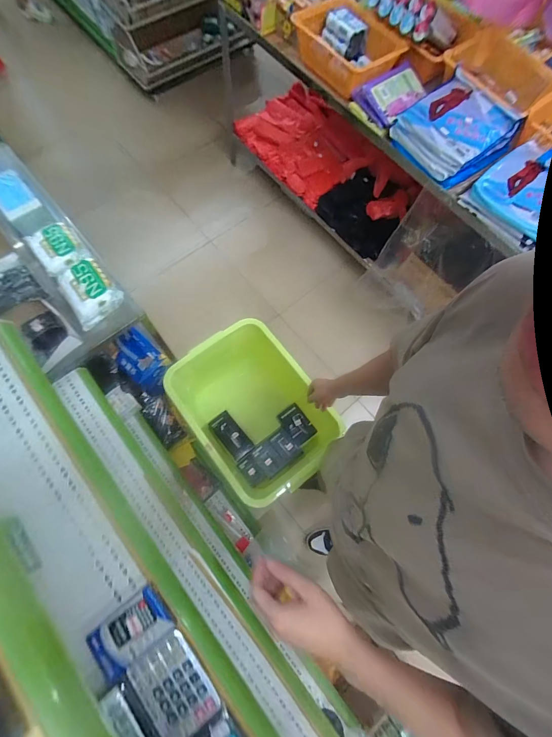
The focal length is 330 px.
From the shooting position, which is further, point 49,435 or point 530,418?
point 49,435

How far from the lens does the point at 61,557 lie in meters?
0.488

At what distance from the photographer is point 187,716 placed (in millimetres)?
434

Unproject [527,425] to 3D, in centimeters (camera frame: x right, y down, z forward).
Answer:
(19.1, 4.3, 25.2)

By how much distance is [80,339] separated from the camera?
858mm

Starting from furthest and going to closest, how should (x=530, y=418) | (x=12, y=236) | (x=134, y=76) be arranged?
(x=134, y=76) > (x=12, y=236) > (x=530, y=418)

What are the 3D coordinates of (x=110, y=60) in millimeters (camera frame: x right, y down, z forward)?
(-944, -1759, 1891)

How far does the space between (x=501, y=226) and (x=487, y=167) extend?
21.6 centimetres

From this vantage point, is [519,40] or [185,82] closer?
[519,40]

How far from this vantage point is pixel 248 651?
69.3 cm

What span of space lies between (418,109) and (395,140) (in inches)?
4.00

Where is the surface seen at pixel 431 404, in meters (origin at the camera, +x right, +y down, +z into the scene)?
(0.165, 0.038, 0.351)

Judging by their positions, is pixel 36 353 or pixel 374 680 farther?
pixel 36 353

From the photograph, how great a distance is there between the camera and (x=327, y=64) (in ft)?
3.794

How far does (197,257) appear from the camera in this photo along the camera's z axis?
1916mm

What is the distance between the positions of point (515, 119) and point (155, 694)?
5.457 ft

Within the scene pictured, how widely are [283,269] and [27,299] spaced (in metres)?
1.477

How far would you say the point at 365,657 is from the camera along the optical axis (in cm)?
39.4

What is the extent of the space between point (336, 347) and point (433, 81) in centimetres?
115.0

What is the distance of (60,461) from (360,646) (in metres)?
0.501

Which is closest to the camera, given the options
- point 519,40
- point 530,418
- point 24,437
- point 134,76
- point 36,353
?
point 530,418

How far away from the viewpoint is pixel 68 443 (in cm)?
54.5

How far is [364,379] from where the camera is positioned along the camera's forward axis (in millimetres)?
731
